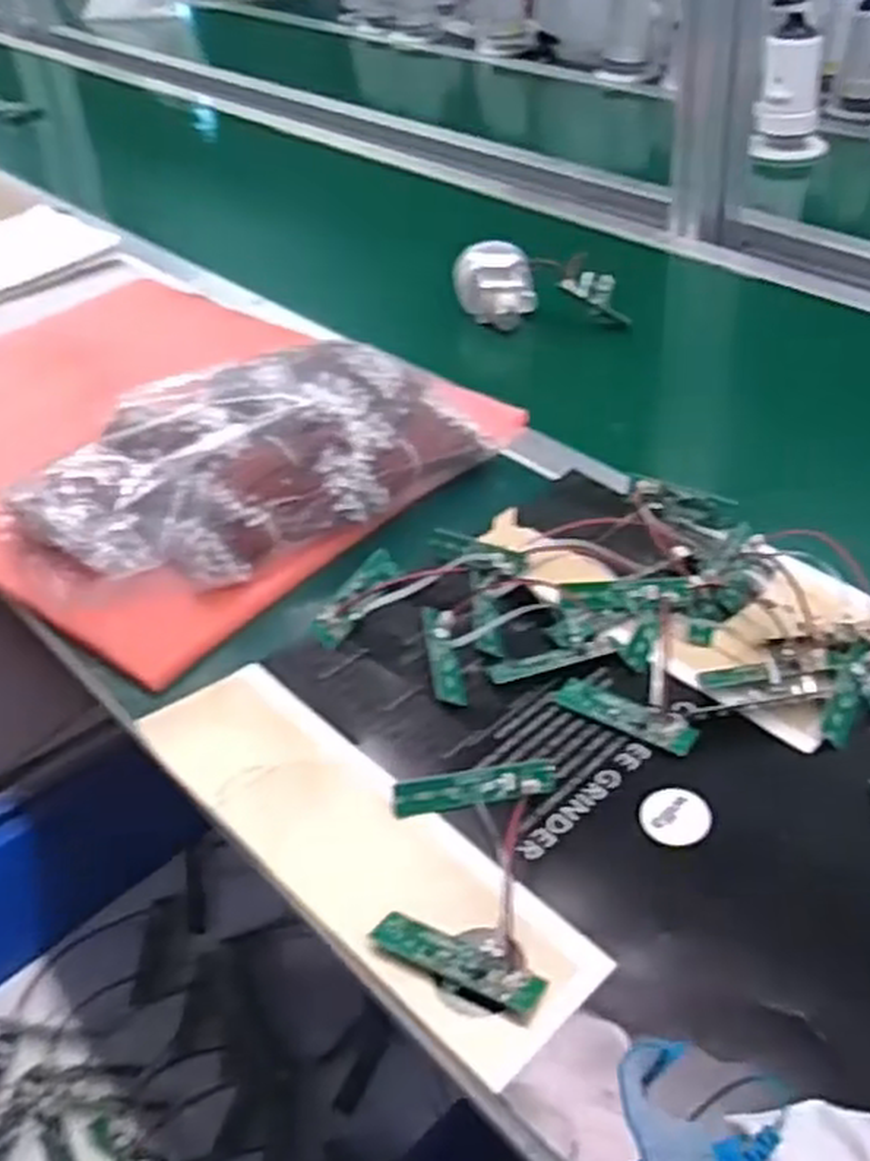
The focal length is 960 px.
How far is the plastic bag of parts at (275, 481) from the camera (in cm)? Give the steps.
Opposite edges: (30, 550), (427, 377)
Physical size ≈ 30.1 cm
Size in the image = √((427 - 30)² + (550 - 377)²) = 433 px
Distance from the camera = focal length × physical size / size in the image = 960 × 30.1 / 433 = 66.7 cm
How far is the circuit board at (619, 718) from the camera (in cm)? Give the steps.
Opposite edges: (561, 686), (694, 743)
Physical size ≈ 8.2 cm
Size in the image = √((694 - 561)² + (743 - 686)²) = 145 px
Distance from the camera = focal length × physical size / size in the image = 960 × 8.2 / 145 = 54.3 cm
